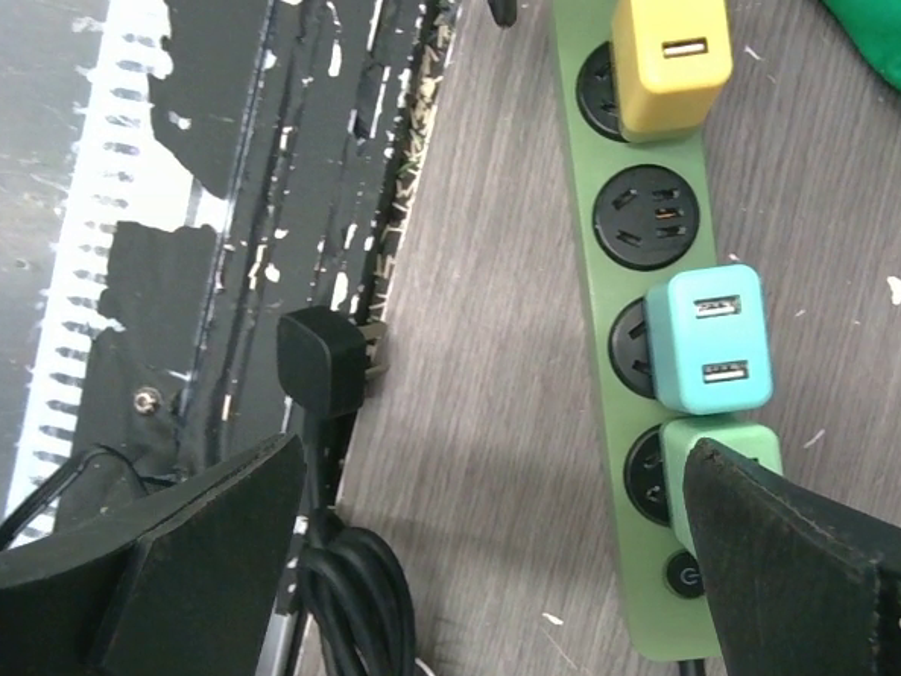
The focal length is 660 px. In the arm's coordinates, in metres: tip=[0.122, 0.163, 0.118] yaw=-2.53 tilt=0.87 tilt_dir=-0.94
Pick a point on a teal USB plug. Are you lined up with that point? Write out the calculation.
Teal USB plug: at (704, 310)
Going straight down, the gripper lands at: (498, 417)
Error right in the image: about 0.058 m
Error up in the image: about 0.035 m
Image right, in the arm's axes = (cos(yaw), sin(yaw)) = (cos(-2.53), sin(-2.53)) = (-0.819, -0.574)
Image up, in the arm's axes = (-sin(yaw), cos(yaw)) = (0.574, -0.819)
Move = error right * image right + error up * image up = 0.058 * (-0.819, -0.574) + 0.035 * (0.574, -0.819) = (-0.027, -0.062) m
New position = tip + move = (0.122, 0.163) + (-0.027, -0.062) = (0.095, 0.101) m
Distance to move = sqrt((-0.027)^2 + (-0.062)^2) = 0.068 m
Lined up (within 0.02 m)? 0.068 >= 0.02, so no
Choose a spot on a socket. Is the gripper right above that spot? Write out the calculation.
Socket: at (644, 204)
Going straight down, the gripper lands at: (498, 417)
Error right in the image: about 0.051 m
Error up in the image: about 0.076 m
Image right, in the arm's axes = (cos(yaw), sin(yaw)) = (cos(-2.53), sin(-2.53)) = (-0.819, -0.574)
Image up, in the arm's axes = (-sin(yaw), cos(yaw)) = (0.574, -0.819)
Move = error right * image right + error up * image up = 0.051 * (-0.819, -0.574) + 0.076 * (0.574, -0.819) = (0.002, -0.092) m
New position = tip + move = (0.122, 0.163) + (0.002, -0.092) = (0.124, 0.071) m
Distance to move = sqrt(0.002^2 + (-0.092)^2) = 0.092 m
Lined up (within 0.02 m)? 0.092 >= 0.02, so no
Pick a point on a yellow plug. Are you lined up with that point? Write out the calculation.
Yellow plug: at (672, 49)
Going straight down, the gripper lands at: (498, 417)
Error right in the image: about 0.049 m
Error up in the image: about 0.106 m
Image right, in the arm's axes = (cos(yaw), sin(yaw)) = (cos(-2.53), sin(-2.53)) = (-0.819, -0.574)
Image up, in the arm's axes = (-sin(yaw), cos(yaw)) = (0.574, -0.819)
Move = error right * image right + error up * image up = 0.049 * (-0.819, -0.574) + 0.106 * (0.574, -0.819) = (0.021, -0.115) m
New position = tip + move = (0.122, 0.163) + (0.021, -0.115) = (0.143, 0.048) m
Distance to move = sqrt(0.021^2 + (-0.115)^2) = 0.117 m
Lined up (within 0.02 m)? 0.117 >= 0.02, so no
